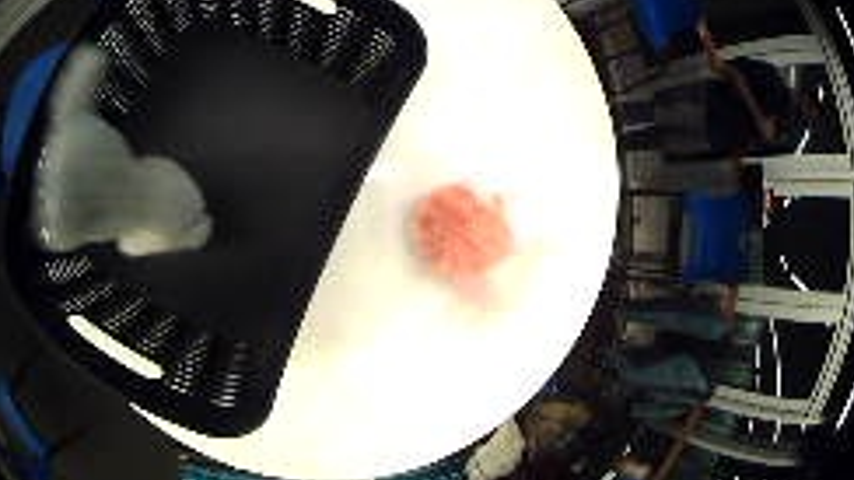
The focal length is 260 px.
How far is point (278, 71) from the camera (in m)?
0.253
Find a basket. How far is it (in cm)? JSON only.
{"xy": [379, 50], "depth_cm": 22.4}
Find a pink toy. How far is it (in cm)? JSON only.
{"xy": [463, 232], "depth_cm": 25.5}
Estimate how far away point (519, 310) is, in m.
0.396
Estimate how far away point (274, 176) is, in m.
0.256
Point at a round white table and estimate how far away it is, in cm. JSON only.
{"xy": [523, 54], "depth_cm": 39.7}
